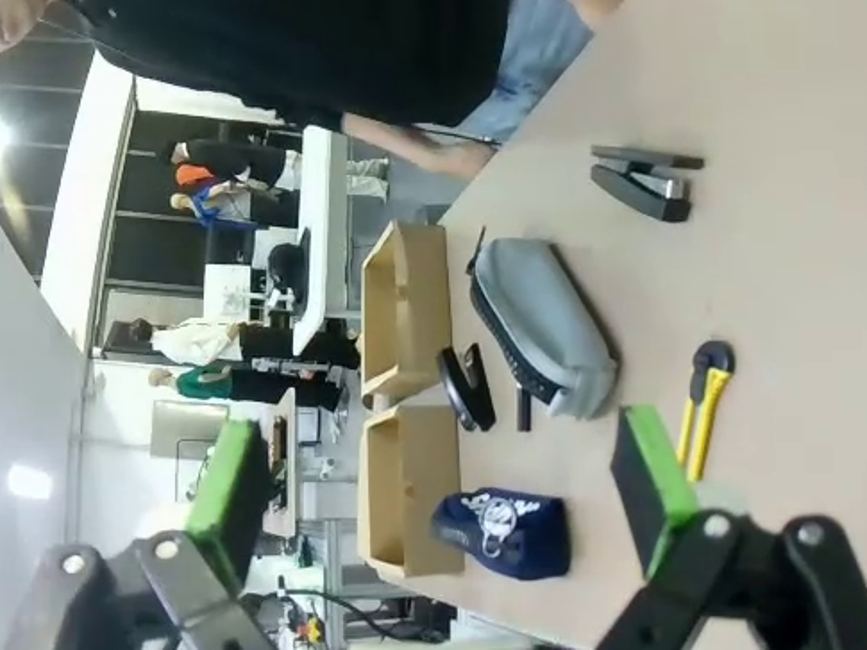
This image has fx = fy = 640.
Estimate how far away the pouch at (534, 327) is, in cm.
62.1
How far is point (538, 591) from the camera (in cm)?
62.0
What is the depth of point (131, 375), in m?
5.95
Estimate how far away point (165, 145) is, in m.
6.57
